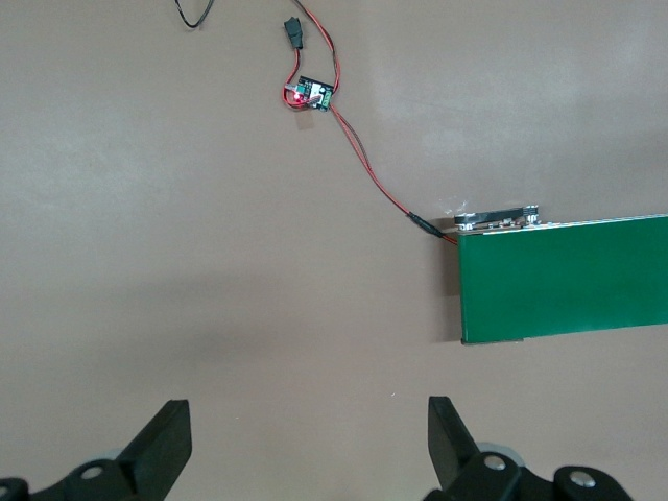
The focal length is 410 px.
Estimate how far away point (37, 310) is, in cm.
61.3
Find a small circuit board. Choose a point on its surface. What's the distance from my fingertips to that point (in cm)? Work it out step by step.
Where the fingertips would meet: pixel (311, 408), depth ≈ 16.4 cm
Small circuit board: pixel (309, 89), depth ≈ 55.5 cm
Ahead = object depth - fingertip depth = 55.5 - 16.4 = 39.1 cm
Right of the fingertips ≈ -2.8 cm
Down from the fingertips ≈ -29.1 cm
Total distance = √(ahead² + right² + down²) = √(39.1² + (-2.8)² + (-29.1)²) = 48.8 cm
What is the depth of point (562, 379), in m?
0.631
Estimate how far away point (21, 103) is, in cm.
56.6
